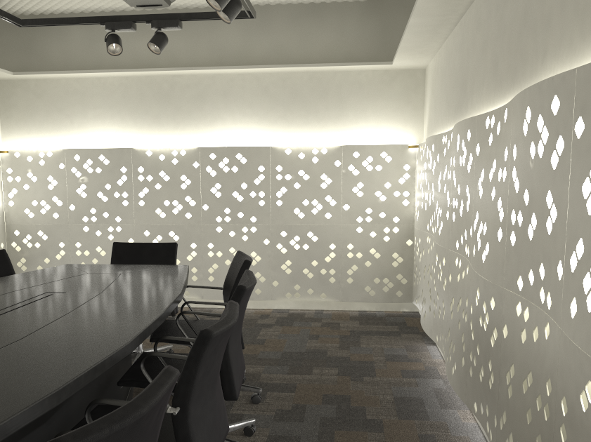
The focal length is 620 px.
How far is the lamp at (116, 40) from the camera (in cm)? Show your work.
Endpoints: (117, 21), (117, 55)
Real size: about 20.4 cm
Size in pixels = 55 - 21 = 34 px
Depth = focal length * real size / size in pixels = 620 * 20.4 / 34 = 372.0 cm
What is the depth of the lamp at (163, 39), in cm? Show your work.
Endpoints: (179, 19), (151, 51)
Real size: about 24.9 cm
Size in pixels = sqrt((179 - 151)^2 + (51 - 19)^2) = 43 px
Depth = focal length * real size / size in pixels = 620 * 24.9 / 43 = 359.0 cm
